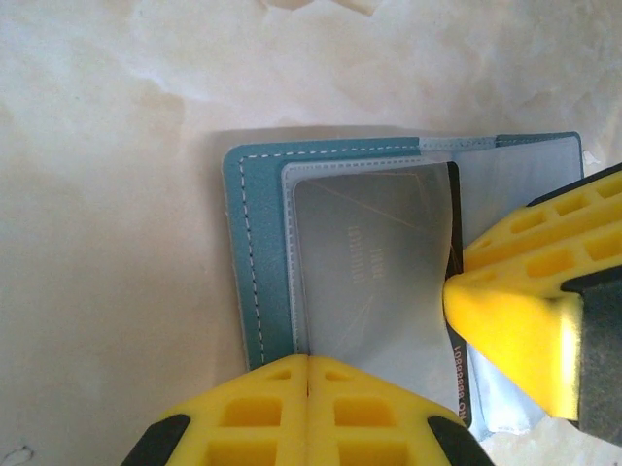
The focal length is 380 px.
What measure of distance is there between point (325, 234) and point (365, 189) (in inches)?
0.66

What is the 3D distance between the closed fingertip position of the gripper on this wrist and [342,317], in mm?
17

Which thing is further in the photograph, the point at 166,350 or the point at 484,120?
the point at 484,120

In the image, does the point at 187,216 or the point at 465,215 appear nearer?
the point at 187,216

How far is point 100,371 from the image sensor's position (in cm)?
7.5

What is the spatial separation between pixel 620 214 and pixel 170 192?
0.354 ft

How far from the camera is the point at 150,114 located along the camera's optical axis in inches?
3.17

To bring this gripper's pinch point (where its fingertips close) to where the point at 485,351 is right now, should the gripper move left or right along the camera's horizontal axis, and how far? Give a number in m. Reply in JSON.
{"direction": "right", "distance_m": 0.048}

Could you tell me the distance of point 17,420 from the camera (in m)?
0.069

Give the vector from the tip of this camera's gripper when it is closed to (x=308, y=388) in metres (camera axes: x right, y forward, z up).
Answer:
(0.000, -0.020, 0.005)

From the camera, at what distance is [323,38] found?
103mm

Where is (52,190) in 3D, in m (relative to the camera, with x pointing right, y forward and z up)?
(-0.048, 0.072, 0.009)

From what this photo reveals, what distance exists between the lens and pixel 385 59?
11.4 cm

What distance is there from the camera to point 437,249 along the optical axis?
4.42 inches

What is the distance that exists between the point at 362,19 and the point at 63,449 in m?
0.127

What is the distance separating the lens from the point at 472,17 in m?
0.135

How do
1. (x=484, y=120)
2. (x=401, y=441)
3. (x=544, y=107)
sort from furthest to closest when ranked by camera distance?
(x=544, y=107) > (x=484, y=120) > (x=401, y=441)

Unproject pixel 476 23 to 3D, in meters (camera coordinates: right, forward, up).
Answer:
(0.062, 0.136, 0.077)

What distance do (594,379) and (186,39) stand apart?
11.5cm

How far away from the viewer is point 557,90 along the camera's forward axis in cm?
16.4

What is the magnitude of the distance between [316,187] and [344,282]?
0.025m

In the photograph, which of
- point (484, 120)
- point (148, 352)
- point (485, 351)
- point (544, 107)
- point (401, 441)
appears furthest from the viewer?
point (544, 107)

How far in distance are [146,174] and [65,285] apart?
0.027m

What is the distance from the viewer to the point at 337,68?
0.105m

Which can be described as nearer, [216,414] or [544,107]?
[216,414]

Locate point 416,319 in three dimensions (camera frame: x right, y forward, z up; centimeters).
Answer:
(3.2, 10.8, -2.4)

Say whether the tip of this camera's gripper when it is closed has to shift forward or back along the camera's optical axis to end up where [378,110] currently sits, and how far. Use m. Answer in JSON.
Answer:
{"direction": "forward", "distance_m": 0.019}
